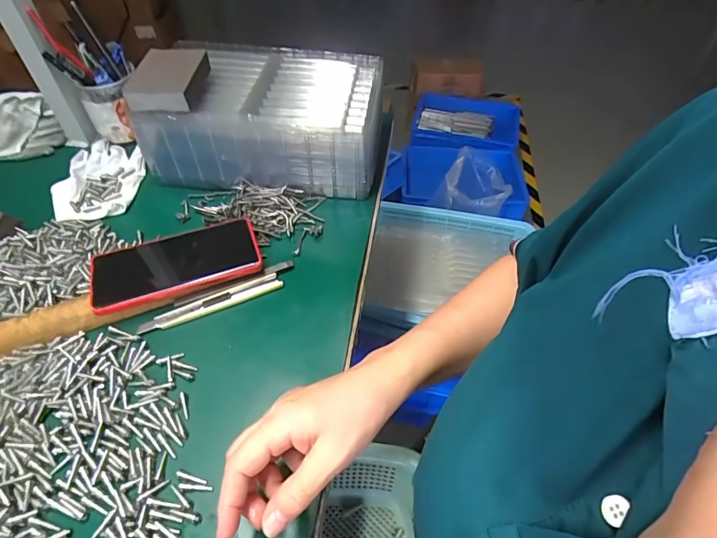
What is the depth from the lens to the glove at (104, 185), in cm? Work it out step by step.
Opposite edges: (51, 186), (139, 186)
Actual size parallel to the image plane ≈ 11.2 cm
Size in the image = 139 - 51 = 88 px
Focal length ≈ 430 px
Depth = focal length * actual size / size in the image = 430 * 11.2 / 88 = 54.7 cm
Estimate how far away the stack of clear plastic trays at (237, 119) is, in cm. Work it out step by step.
Opposite edges: (127, 105), (380, 123)
Actual size parallel to the image plane ≈ 32.7 cm
Size in the image = sqrt((380 - 127)^2 + (123 - 105)^2) = 254 px
Depth = focal length * actual size / size in the image = 430 * 32.7 / 254 = 55.4 cm
